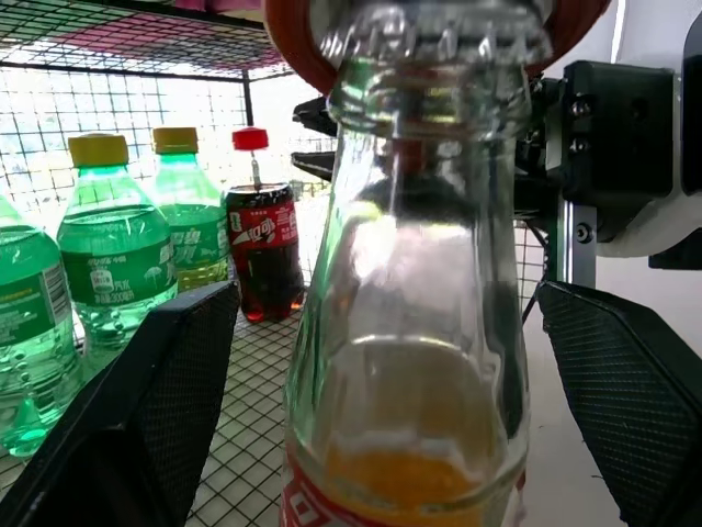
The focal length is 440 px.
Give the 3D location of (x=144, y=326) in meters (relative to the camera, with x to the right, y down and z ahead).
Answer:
(-0.034, 0.010, 0.070)

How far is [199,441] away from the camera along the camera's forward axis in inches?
2.91

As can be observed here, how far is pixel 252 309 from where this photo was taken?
0.37 meters

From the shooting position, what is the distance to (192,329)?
7.2cm

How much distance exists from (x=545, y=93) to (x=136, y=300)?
23.6 cm

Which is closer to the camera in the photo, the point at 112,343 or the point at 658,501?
the point at 658,501

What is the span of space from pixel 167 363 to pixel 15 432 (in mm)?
230

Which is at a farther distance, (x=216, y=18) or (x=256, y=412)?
(x=256, y=412)

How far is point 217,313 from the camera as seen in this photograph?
8.5cm

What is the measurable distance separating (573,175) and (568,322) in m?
0.06

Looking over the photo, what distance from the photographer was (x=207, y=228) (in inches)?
12.58

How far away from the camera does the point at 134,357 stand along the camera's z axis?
0.06 m

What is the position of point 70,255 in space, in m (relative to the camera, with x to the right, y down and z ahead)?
(-0.157, -0.005, 0.239)

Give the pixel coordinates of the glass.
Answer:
(412, 329)

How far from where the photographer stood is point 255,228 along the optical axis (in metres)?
0.35

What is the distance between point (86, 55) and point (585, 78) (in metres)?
0.31

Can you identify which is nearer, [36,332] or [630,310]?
[630,310]

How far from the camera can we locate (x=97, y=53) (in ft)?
0.94
